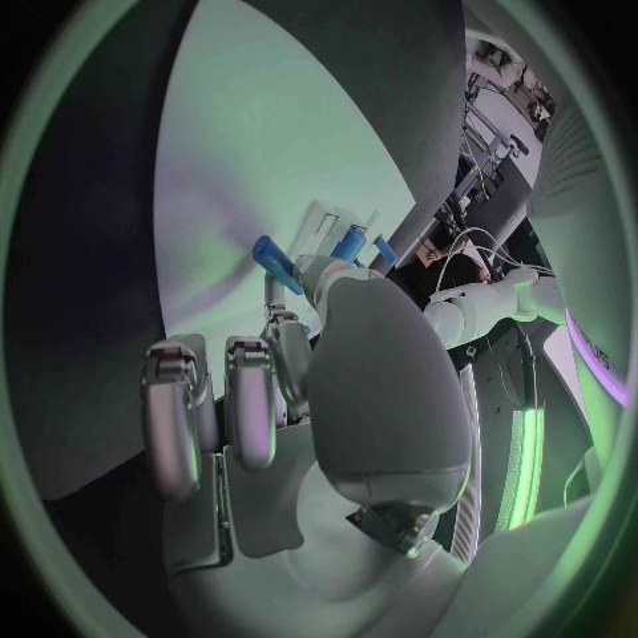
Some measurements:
1. How far away does pixel (241, 281) sit from the point where this was shot?
140mm.
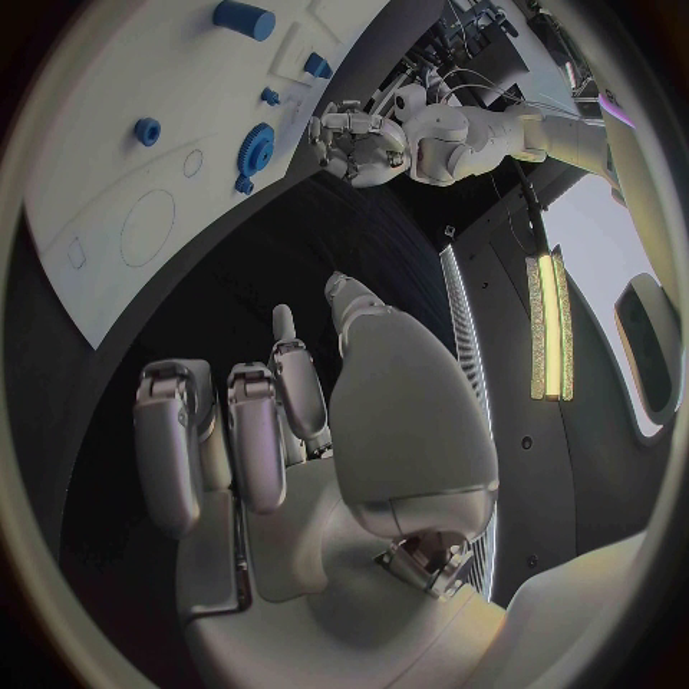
2. How far away does pixel (237, 183) sit from the point where this was shot?
195mm.
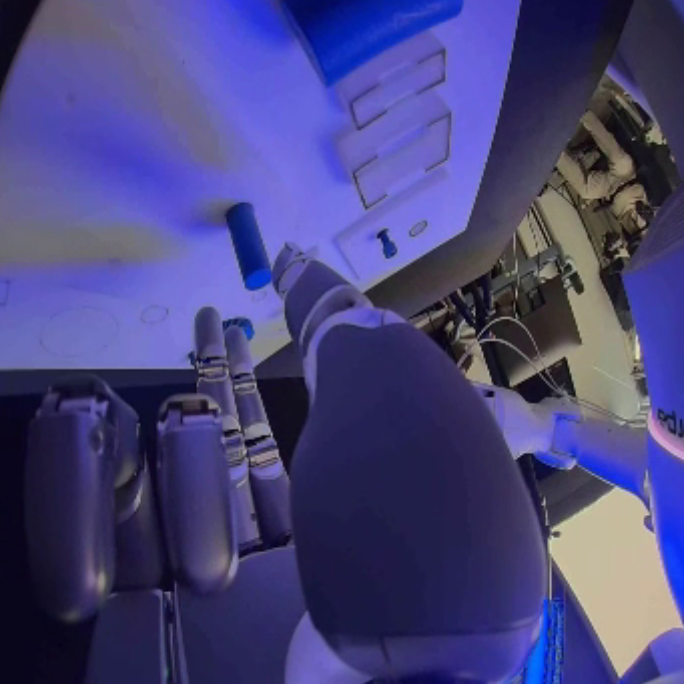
3. How far away does pixel (169, 339) sit from the point where this was shot?
224mm.
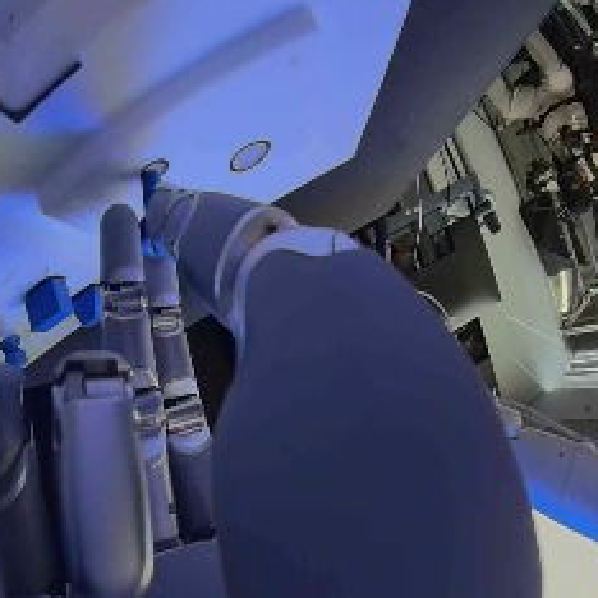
4. How far away does pixel (295, 131) sit from the point where this was shot?
177mm.
